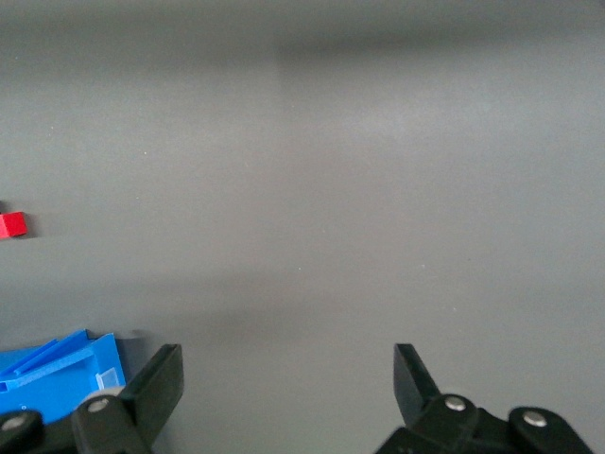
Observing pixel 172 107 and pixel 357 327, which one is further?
pixel 357 327

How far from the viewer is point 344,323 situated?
576 mm

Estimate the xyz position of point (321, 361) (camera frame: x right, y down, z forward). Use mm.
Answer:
(27, 215, 588)

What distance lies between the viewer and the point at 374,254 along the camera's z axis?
55.7 centimetres

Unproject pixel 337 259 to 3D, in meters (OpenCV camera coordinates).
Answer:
(0.049, 0.048, 0.560)

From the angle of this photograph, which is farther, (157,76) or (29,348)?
(29,348)

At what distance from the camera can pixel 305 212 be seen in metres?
0.552

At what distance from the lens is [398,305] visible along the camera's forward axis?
567mm

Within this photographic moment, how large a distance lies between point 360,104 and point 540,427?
48.8cm

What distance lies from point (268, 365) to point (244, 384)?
0.054 meters

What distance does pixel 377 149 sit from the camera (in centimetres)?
53.3

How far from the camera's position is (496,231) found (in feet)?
1.781

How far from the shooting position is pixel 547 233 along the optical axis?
0.540 meters

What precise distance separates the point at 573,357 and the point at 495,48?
48.2 centimetres

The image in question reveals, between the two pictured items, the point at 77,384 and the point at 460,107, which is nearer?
the point at 460,107

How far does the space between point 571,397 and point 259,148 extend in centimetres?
62.8

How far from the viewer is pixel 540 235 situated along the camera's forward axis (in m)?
0.541
